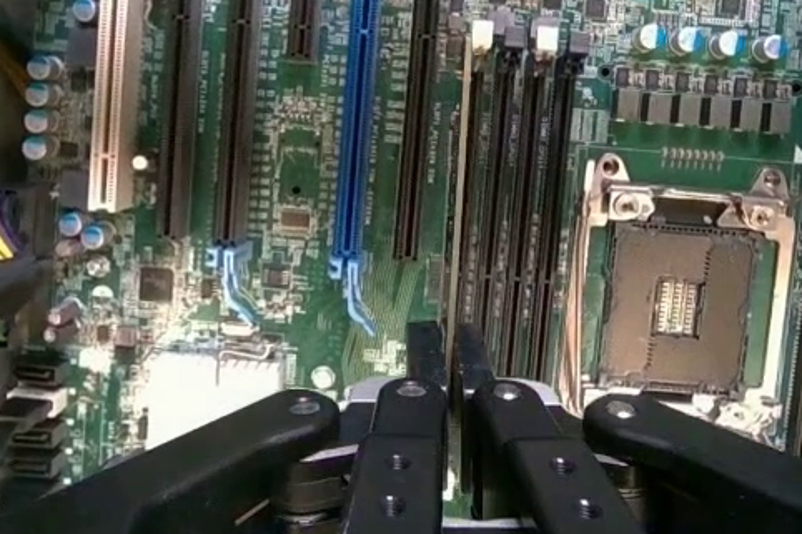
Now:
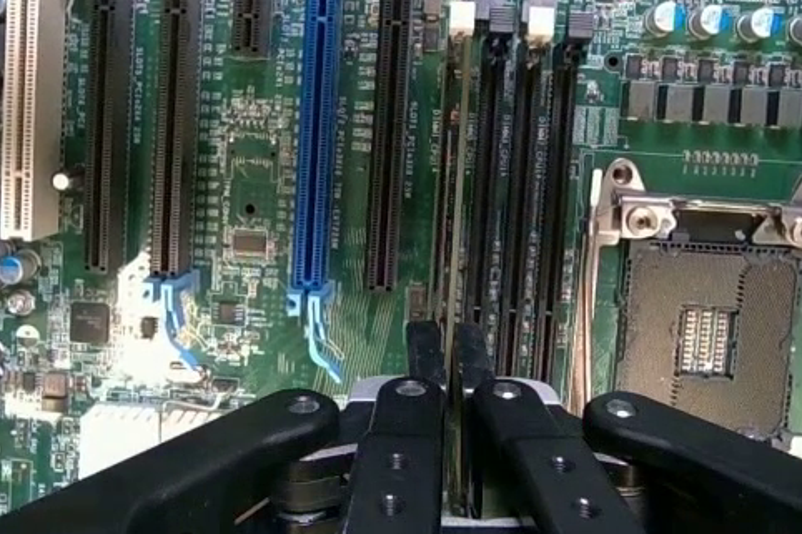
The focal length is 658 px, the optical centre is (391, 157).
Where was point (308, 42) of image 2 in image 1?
[352, 50]
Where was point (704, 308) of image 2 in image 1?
[677, 280]
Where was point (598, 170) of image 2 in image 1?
[590, 162]
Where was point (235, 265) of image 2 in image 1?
[282, 237]
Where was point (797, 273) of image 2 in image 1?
[754, 252]
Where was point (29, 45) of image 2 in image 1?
[117, 47]
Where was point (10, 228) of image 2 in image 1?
[97, 201]
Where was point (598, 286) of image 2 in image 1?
[588, 260]
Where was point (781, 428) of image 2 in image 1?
[737, 381]
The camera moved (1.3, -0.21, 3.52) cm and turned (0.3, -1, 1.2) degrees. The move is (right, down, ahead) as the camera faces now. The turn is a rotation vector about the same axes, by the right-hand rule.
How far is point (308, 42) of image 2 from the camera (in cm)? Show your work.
Same point in image 1: (352, 50)
Lens distortion: small
Corrected for the turn = (352, 50) rotated by (-0.3, 1, -1.2) degrees = (361, 54)
Parallax in x = 361 − 308 = 53 px
Pixels from centre = 361 − 391 = -30 px
Depth = (focal length × move right − pixels from centre × move ahead) ÷ parallax = (658 × 1.3 − (-30) × 3.52) ÷ 53 = (855.4 − (-105.6)) ÷ 53 = 961 ÷ 53 = 18.1 cm
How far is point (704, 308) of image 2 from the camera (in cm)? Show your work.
Same point in image 1: (677, 280)
Lens distortion: small
Corrected for the turn = (677, 280) rotated by (-0.3, 1, -1.2) degrees = (694, 278)
Parallax in y = 278 − 308 = -30 px
Pixels from centre = 278 − 157 = 121 px
Depth = (focal length × move down − pixels from centre × move ahead) ÷ parallax = (658 × (-0.21) − 121 × 3.52) ÷ (-30) = (-138.18 − 425.92) ÷ (-30) = -564.1 ÷ (-30) = 18.8 cm
